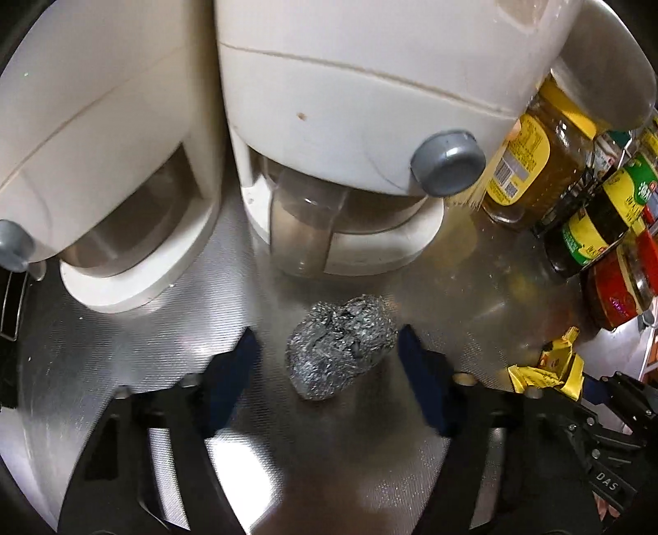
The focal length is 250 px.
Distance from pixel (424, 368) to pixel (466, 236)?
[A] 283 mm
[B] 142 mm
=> [B]
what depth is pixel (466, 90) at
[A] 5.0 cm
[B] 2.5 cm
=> [A]
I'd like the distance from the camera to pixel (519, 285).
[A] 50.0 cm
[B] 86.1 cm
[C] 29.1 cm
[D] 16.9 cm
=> [D]
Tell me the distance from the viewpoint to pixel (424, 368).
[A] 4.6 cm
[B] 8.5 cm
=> [B]
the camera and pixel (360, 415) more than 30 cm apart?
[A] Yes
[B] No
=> [B]
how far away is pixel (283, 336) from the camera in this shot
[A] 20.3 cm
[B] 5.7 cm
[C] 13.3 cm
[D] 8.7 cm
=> [C]
